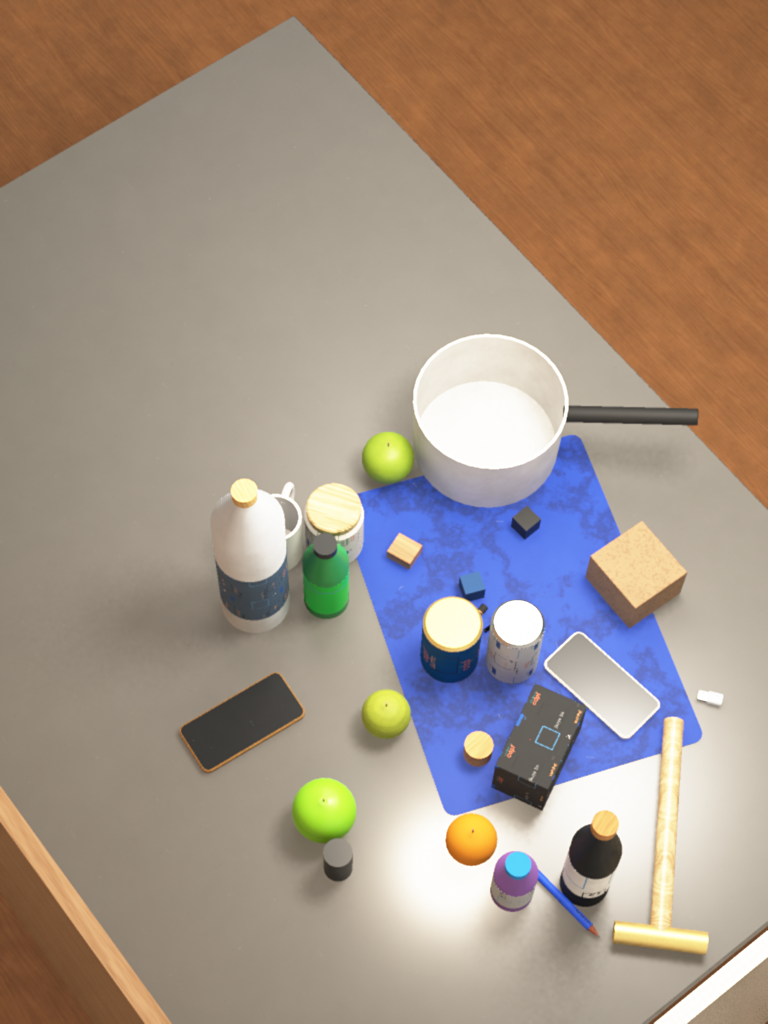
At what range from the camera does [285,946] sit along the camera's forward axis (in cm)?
239.5

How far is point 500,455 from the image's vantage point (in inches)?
106.05

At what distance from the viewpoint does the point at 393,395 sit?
273.9 centimetres

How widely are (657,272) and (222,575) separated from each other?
4.688 feet

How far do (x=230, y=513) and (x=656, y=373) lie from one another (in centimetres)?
135.7

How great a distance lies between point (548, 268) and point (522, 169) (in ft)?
0.724

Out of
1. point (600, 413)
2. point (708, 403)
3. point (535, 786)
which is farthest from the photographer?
point (708, 403)

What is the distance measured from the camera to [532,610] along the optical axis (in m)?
2.462

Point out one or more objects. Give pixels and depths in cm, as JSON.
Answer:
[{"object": "pot", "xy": [502, 419], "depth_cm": 271.9}, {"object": "box", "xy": [538, 746], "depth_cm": 242.7}]

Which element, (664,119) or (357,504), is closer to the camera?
(357,504)

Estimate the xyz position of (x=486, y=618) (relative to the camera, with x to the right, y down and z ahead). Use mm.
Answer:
(132, 137, 2590)

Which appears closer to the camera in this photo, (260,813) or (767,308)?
(260,813)

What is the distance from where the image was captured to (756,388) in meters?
3.499

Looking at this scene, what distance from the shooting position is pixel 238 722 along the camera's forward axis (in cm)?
251.4

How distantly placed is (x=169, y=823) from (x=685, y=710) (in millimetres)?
660

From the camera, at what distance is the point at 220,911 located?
7.917 ft

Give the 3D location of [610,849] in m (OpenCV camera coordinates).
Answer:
(0.256, 0.381, 2.274)

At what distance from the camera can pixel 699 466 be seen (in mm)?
2697
